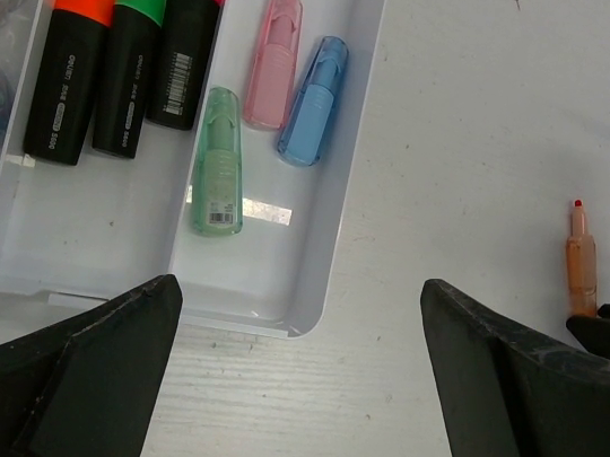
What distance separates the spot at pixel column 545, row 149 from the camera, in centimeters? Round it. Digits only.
37
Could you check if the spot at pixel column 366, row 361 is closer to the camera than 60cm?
yes
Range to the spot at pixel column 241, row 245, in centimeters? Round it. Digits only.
27
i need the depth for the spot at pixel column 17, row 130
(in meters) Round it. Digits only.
0.21
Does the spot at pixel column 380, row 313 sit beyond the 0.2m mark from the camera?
yes
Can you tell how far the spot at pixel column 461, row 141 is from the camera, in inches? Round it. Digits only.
13
